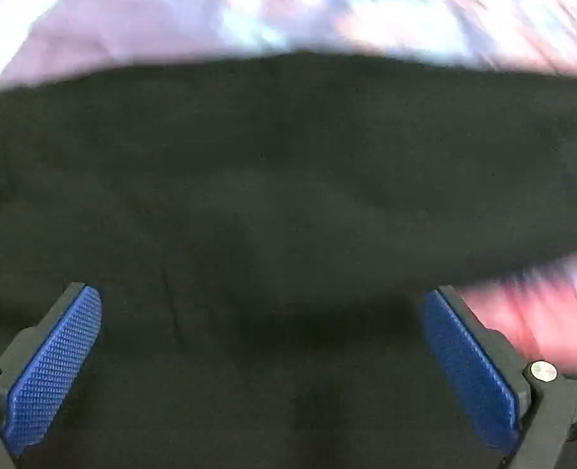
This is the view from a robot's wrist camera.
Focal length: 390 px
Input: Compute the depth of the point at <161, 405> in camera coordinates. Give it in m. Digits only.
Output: 0.150
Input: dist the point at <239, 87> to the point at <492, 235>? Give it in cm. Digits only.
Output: 18.5
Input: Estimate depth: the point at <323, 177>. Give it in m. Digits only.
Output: 0.210
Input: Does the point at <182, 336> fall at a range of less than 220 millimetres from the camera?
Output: yes
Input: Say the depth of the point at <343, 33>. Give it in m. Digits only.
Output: 0.286
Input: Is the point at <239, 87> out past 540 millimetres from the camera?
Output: no
